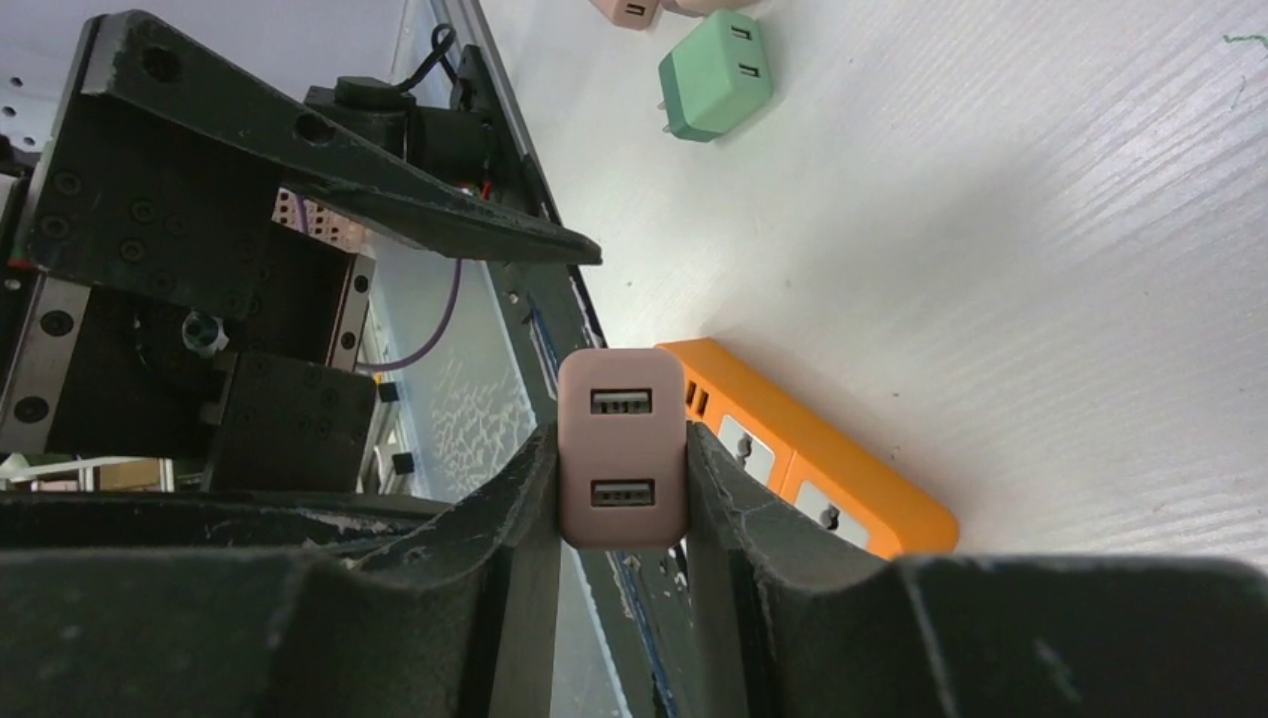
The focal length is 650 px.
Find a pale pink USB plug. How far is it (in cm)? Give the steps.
Pixel: (622, 410)
Endpoints: (620, 350), (624, 548)
Apparent span = √((624 − 620)² + (548 − 350)²) = 198 px
Physical span ≈ 3.9 cm
Distance = focal length × physical span / apparent span = 650 × 3.9 / 198 = 12.8 cm
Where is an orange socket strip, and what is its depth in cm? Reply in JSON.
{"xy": [794, 452], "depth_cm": 25.2}
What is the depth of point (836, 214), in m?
0.26
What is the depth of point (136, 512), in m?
0.14
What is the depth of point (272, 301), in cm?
19.7
